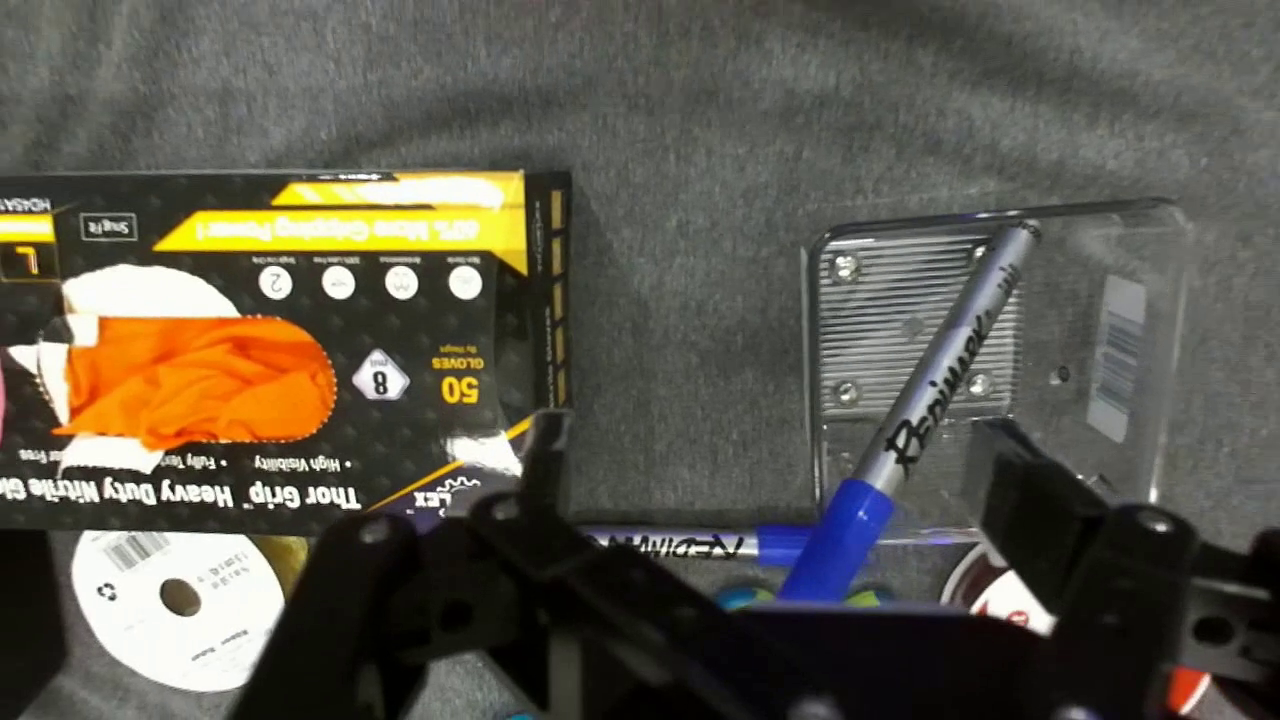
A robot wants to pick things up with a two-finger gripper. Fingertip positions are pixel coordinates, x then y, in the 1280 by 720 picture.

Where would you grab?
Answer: [[876, 362], [951, 430]]

